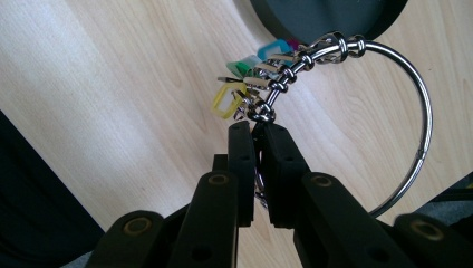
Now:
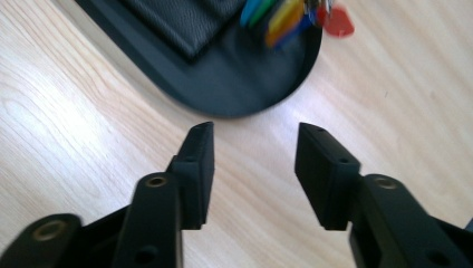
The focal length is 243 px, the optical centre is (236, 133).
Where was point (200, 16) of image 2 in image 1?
out of view
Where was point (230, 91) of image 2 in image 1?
[310, 25]
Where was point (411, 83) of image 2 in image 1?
[453, 65]
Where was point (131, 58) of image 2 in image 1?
out of view
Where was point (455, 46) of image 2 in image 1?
out of view
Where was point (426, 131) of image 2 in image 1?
[447, 110]
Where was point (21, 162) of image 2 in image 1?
[120, 36]
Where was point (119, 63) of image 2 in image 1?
out of view
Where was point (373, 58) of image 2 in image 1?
[432, 34]
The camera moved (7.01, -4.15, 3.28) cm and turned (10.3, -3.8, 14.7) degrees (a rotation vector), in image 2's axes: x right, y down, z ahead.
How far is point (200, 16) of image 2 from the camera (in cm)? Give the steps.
Same point in image 1: out of view, so can't triangulate
Depth by eye ~ 19.3 cm
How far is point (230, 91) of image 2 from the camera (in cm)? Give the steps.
Same point in image 1: (310, 25)
Lens distortion: small
With the camera's turn undone = (310, 25) rotated by (-10.3, 3.8, -14.7) degrees = (299, 56)
Shift in x = 299 - 230 = 69 px
Pixels from centre = 299 - 236 = 63 px
Depth = (focal length * move right - pixels from centre * move ahead) / shift = (243 * 7.01 - 63 * 3.28) / 69 = (1703.43 - 206.64) / 69 = 1496.79 / 69 = 21.7 cm
